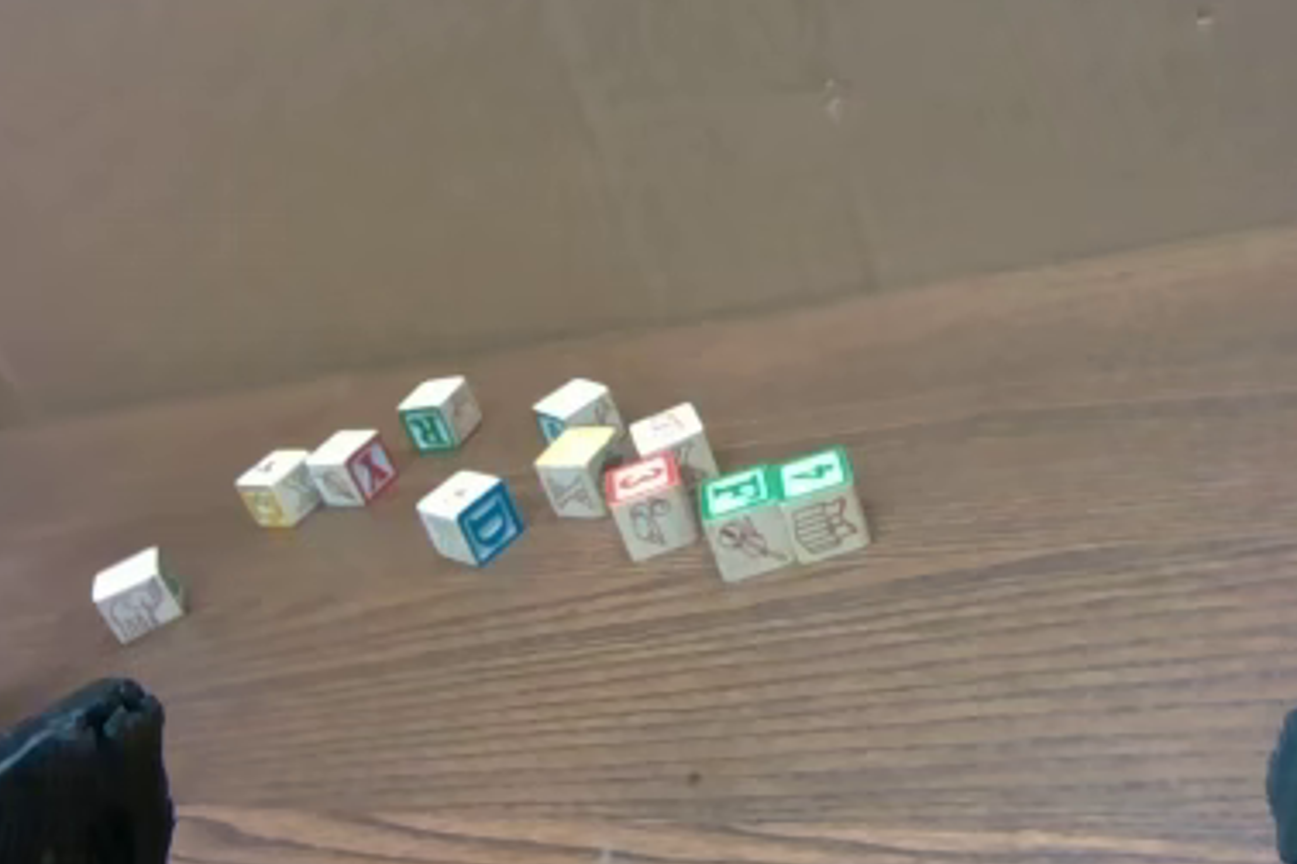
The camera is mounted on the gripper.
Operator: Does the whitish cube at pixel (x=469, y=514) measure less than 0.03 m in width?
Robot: nope
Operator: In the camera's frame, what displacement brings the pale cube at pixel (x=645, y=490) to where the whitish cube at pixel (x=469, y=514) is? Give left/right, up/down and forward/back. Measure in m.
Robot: left: 0.083 m, down: 0.016 m, forward: 0.038 m
